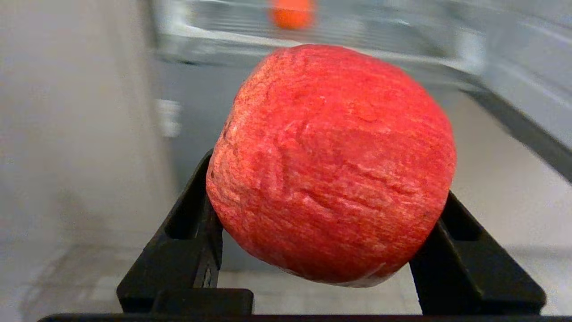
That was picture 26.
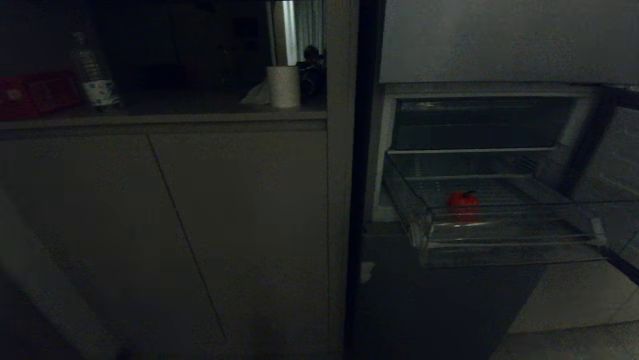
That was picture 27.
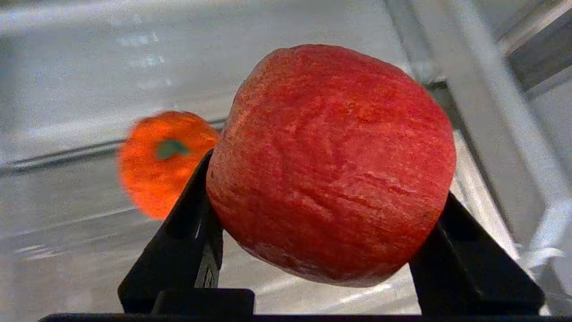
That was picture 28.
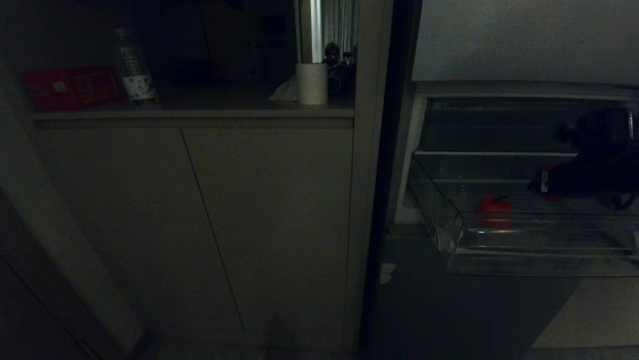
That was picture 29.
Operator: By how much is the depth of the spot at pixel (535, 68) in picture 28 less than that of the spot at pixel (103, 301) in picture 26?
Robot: 55.4 centimetres
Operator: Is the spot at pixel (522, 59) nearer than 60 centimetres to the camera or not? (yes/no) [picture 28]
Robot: yes
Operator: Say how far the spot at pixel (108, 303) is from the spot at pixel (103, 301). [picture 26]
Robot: 1.7 centimetres
